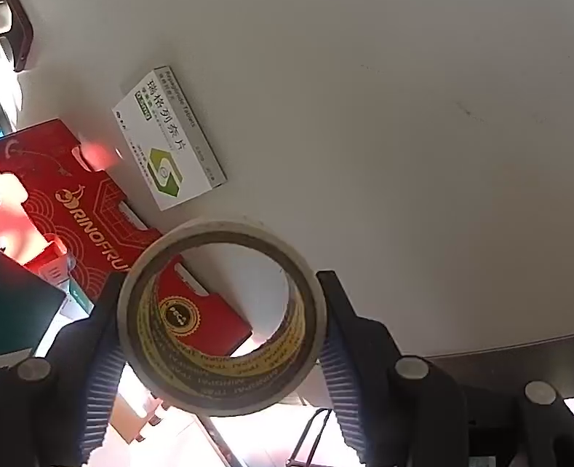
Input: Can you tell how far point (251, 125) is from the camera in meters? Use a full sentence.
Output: The depth of point (251, 125) is 0.272 meters.
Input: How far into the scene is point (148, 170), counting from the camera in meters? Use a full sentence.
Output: Point (148, 170) lies at roughly 0.328 meters from the camera.
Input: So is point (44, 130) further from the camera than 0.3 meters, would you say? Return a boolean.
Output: True
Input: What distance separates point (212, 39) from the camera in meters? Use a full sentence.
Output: In camera coordinates, point (212, 39) has a depth of 0.257 meters.
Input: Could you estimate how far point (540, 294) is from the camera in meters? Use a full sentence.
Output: The z-distance from the camera to point (540, 294) is 0.210 meters.
